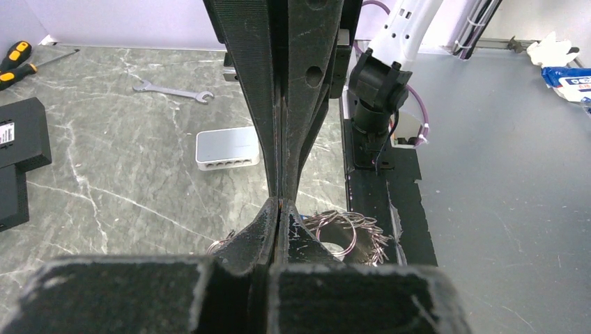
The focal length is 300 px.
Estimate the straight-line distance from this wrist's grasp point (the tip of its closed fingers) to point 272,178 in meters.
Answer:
0.017

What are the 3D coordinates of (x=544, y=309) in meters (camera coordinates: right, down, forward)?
(0.326, 0.183, 0.388)

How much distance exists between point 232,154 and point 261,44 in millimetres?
384

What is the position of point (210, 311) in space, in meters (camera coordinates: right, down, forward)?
(-0.010, 0.018, 0.037)

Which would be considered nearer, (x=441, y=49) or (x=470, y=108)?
(x=470, y=108)

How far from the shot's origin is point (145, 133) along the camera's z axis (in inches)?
21.55

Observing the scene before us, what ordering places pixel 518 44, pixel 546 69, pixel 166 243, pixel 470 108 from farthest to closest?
pixel 518 44 → pixel 546 69 → pixel 470 108 → pixel 166 243

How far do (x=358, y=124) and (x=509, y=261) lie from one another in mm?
308

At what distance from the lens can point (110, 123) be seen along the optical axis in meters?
0.559

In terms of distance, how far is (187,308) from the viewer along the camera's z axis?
0.031m

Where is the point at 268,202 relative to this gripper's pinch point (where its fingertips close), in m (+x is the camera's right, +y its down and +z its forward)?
(-0.006, -0.002, -0.015)

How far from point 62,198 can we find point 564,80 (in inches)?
39.31

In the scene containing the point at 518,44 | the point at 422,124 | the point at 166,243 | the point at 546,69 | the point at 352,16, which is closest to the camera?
the point at 352,16

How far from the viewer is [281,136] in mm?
152

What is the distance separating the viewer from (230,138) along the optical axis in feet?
1.704

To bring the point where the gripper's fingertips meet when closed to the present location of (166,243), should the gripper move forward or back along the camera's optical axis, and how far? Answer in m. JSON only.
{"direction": "forward", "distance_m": 0.278}

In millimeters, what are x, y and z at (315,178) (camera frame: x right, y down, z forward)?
(34, 16, 500)

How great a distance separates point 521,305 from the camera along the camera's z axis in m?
0.389

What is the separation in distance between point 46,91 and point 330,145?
0.586 meters

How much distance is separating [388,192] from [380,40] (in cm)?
23.1

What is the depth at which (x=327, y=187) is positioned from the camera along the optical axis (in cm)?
49.0

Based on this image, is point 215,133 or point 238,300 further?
point 215,133

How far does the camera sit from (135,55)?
0.684 m

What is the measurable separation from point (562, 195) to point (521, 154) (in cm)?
9.2

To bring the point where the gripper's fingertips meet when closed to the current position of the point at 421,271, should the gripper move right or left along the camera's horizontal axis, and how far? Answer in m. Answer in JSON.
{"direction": "right", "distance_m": 0.020}

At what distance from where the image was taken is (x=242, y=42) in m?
0.126
